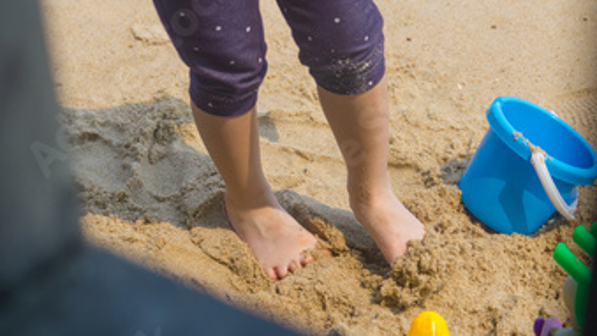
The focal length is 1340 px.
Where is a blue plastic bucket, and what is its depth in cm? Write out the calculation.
Pixel: (525, 171)
Edge pixels: (483, 222), (562, 120)
Size in the image = √((562 - 483)² + (222 - 120)²) = 129 px
True size ≈ 16.0 cm
Distance from the camera = focal length · true size / size in the image = 1340 · 16.0 / 129 = 166.2 cm
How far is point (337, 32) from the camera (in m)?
1.504
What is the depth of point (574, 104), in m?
1.874
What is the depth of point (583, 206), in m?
1.703
